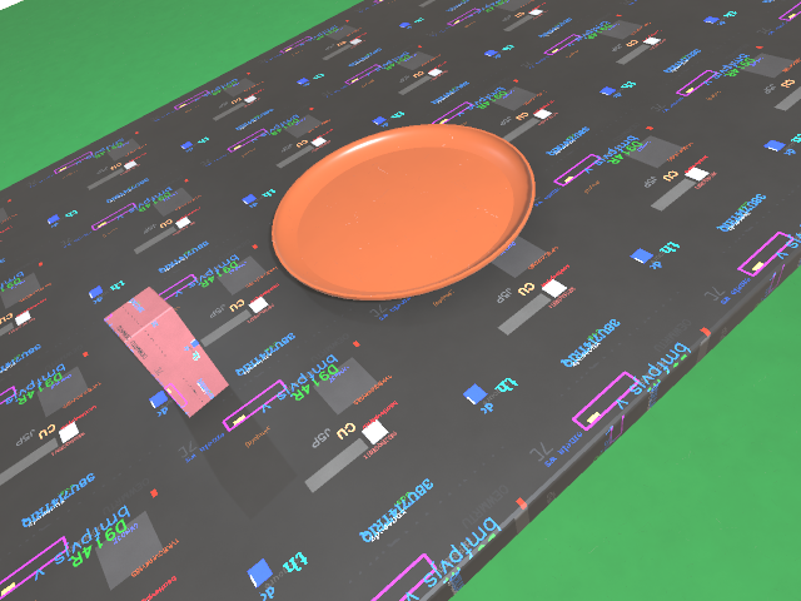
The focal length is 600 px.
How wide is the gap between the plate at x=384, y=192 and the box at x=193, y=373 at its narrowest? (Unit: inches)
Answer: 3.9
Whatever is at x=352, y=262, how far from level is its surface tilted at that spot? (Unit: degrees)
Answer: 0
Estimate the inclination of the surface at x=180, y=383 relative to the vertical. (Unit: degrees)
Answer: 0
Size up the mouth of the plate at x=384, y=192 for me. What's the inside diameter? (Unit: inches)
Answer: 9.6
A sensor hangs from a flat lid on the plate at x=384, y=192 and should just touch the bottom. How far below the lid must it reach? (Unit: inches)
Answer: 0.6
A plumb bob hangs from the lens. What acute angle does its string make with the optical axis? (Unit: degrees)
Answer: 44
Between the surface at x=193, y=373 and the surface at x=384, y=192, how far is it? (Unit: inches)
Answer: 10.3
